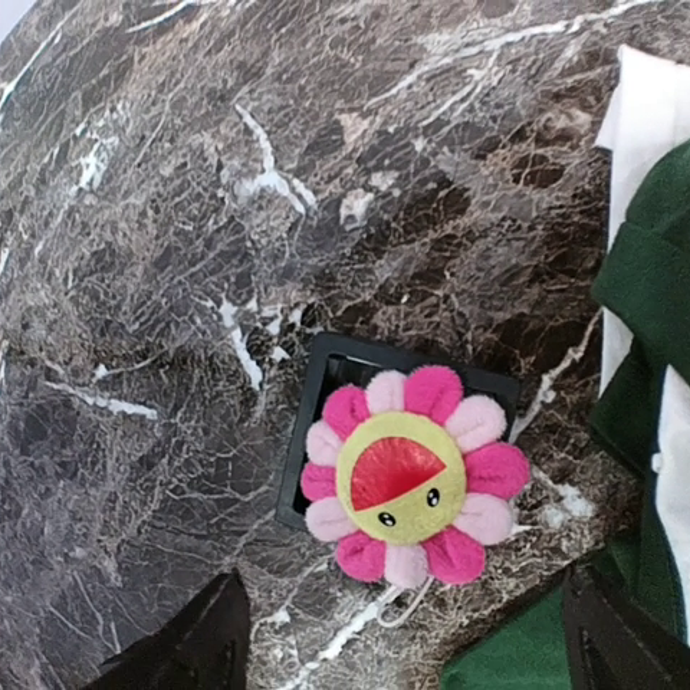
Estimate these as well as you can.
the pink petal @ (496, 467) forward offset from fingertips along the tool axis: 5 cm
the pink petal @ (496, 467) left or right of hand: right
